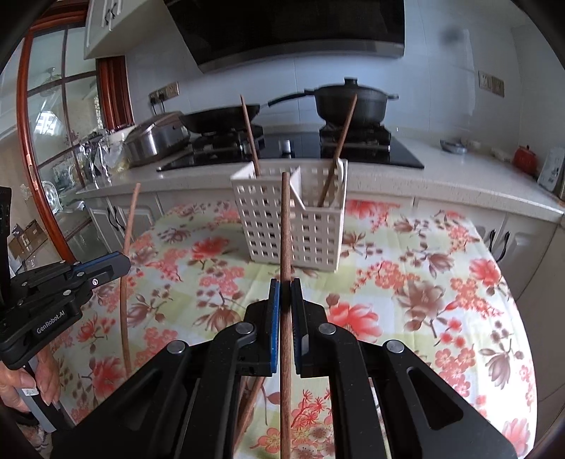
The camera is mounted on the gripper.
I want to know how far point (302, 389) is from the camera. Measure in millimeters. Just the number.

182

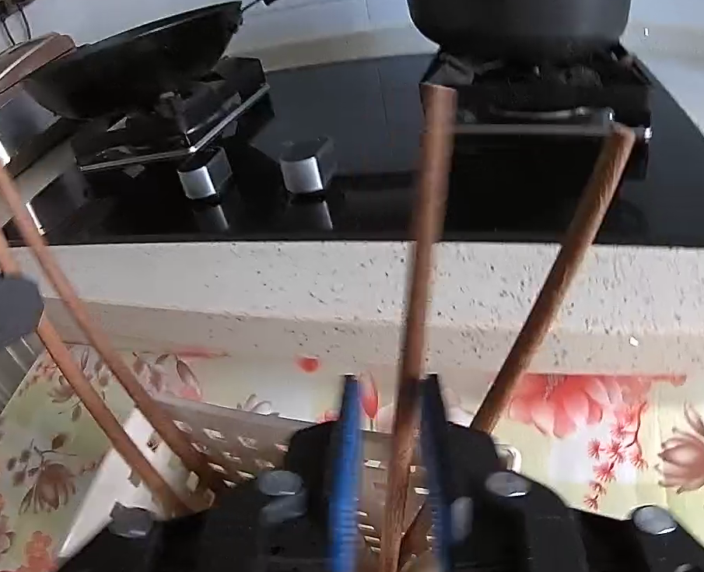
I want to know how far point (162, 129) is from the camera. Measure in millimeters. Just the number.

507

